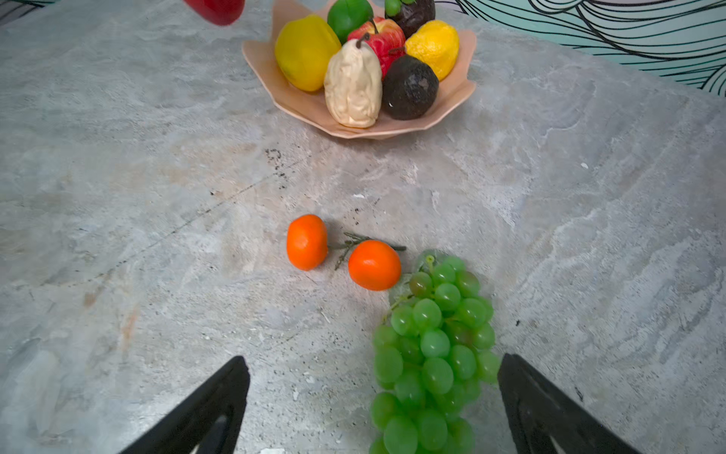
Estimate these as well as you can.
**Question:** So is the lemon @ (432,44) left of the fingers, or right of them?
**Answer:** right

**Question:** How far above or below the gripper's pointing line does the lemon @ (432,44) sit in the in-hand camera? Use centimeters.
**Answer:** up by 12.4 centimetres

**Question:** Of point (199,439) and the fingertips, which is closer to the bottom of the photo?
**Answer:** point (199,439)

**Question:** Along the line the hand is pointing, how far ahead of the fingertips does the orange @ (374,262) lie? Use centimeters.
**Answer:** 9.8 centimetres

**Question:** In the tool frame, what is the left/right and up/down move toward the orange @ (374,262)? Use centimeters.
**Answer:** right by 0.3 centimetres / down by 2.4 centimetres

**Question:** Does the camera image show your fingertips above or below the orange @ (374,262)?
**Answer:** below

